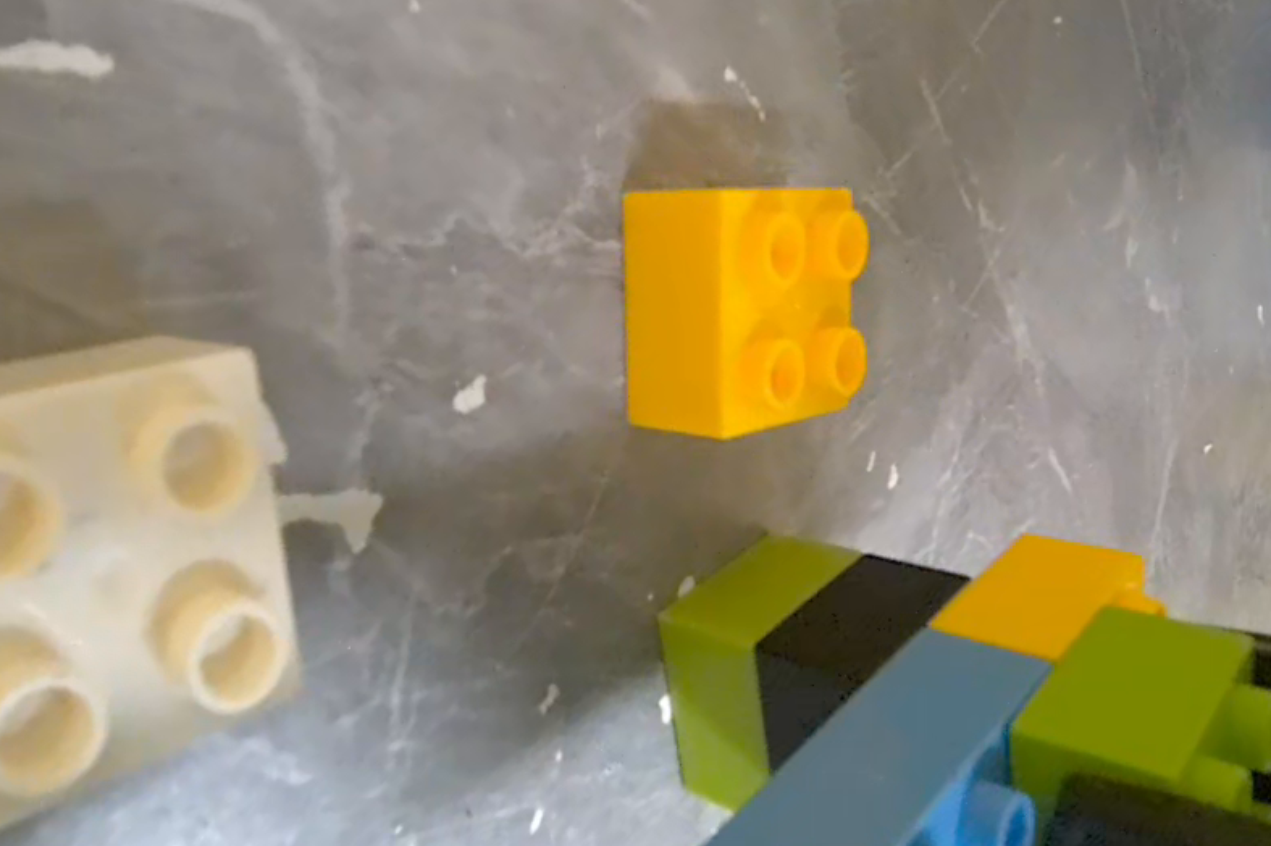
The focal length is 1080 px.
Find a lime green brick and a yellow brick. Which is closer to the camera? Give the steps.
Lime green brick: pixel (761, 588), depth ≈ 17.4 cm
Yellow brick: pixel (738, 259), depth ≈ 14.4 cm
Depths: 14.4 < 17.4
Answer: yellow brick
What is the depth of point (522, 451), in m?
0.146
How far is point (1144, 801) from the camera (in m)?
0.124
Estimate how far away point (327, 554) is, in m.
0.126
